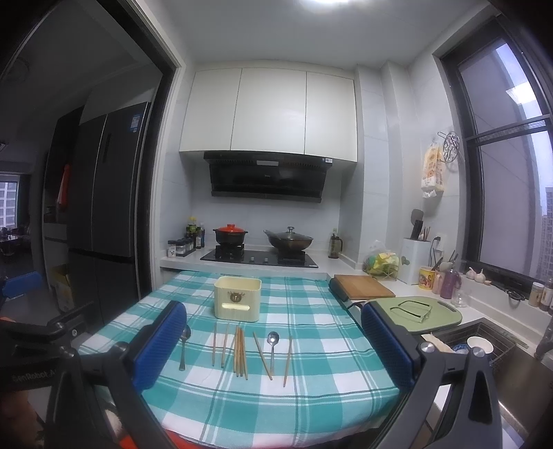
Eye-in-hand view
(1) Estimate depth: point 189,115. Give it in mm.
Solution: 1273 millimeters.
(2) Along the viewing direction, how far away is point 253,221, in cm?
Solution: I'd say 174.6 centimeters.
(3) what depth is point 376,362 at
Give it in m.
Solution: I'd estimate 0.462 meters.
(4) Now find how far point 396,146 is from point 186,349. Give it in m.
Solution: About 1.485 meters.
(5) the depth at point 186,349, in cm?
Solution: I'd say 49.4 centimeters.
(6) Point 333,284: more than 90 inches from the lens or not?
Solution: no
